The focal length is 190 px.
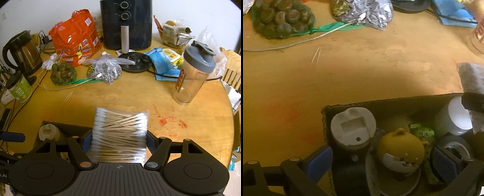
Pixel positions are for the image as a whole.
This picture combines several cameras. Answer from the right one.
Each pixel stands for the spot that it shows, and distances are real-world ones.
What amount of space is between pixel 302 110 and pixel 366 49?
0.167m

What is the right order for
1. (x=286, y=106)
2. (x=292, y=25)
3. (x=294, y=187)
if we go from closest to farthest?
(x=294, y=187) < (x=286, y=106) < (x=292, y=25)

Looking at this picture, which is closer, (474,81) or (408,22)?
(474,81)

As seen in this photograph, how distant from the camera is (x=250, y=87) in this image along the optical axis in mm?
305

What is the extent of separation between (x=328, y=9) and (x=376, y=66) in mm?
190

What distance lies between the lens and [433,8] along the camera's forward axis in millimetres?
466

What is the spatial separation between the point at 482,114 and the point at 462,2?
0.468m

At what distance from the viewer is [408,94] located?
13.20 inches

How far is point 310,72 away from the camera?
33.2cm

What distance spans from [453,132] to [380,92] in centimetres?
13.9

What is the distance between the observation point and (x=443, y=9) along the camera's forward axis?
442 mm

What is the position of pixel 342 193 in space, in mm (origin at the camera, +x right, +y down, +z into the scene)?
(-25, 101, 188)

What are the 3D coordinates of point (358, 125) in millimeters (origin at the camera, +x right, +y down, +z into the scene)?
(-6, 30, 211)

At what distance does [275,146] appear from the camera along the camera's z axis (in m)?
0.269

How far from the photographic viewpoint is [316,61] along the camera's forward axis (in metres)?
0.343

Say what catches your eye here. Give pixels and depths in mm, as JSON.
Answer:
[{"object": "white cup", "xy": [457, 117], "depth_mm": 248}, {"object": "yellow bear-shaped toy", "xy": [401, 151], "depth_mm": 228}, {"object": "open brown cardboard box", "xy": [384, 104], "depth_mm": 242}]

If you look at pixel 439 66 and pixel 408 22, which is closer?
pixel 439 66

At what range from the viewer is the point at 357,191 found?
185 mm
